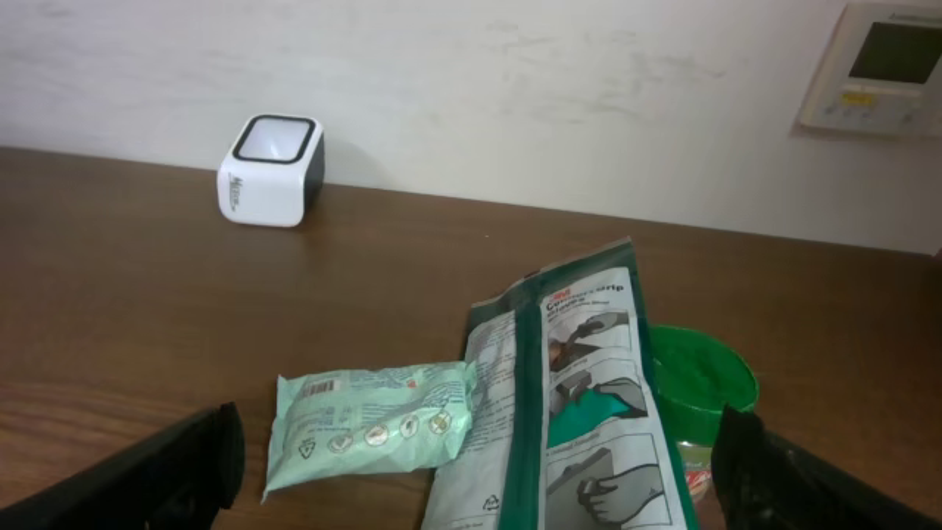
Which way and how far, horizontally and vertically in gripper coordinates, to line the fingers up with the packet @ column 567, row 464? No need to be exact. 4 cm right; 10 cm down
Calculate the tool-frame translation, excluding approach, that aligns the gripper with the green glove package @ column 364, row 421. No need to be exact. 6 cm left; 12 cm down
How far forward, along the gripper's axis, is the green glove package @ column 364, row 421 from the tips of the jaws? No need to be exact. approximately 13 cm
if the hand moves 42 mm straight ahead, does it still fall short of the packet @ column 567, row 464 yes
